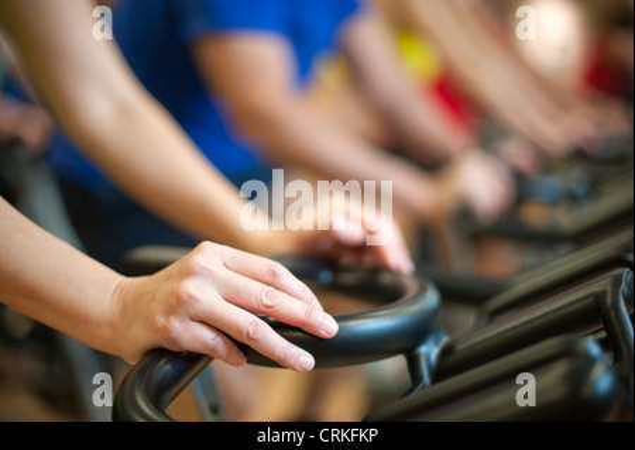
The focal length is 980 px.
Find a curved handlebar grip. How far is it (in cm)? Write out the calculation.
Position in the image: (345, 349)
Edges: (116, 397), (438, 295)
Span in pixels = √((438 - 116)² + (397 - 295)²) = 338 px
Actual span ≈ 25.0 cm
Depth = focal length × actual span / span in pixels = 980 × 25.0 / 338 = 72.5 cm
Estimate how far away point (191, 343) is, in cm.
70.7
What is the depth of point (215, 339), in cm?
71.0
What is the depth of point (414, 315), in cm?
75.1
